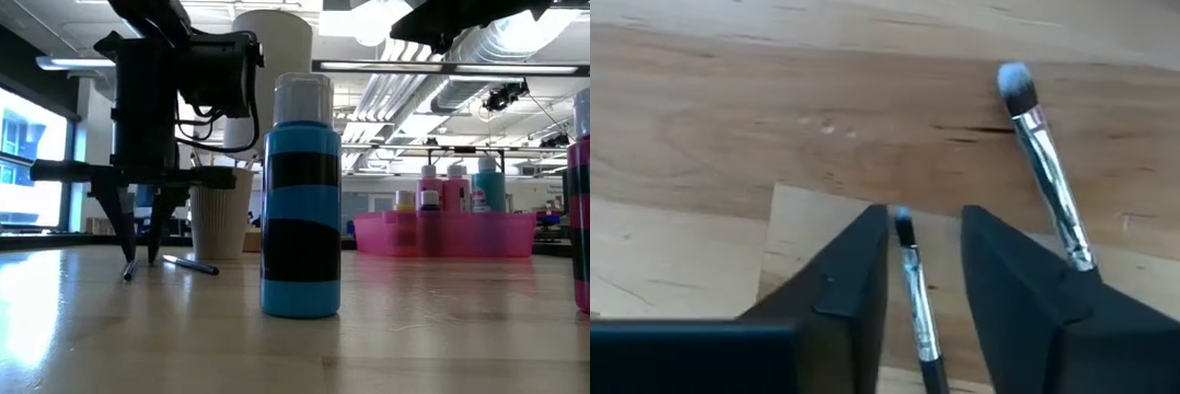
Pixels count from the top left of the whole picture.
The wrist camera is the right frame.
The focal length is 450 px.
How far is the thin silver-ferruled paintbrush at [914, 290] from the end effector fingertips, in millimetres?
approx. 17 mm
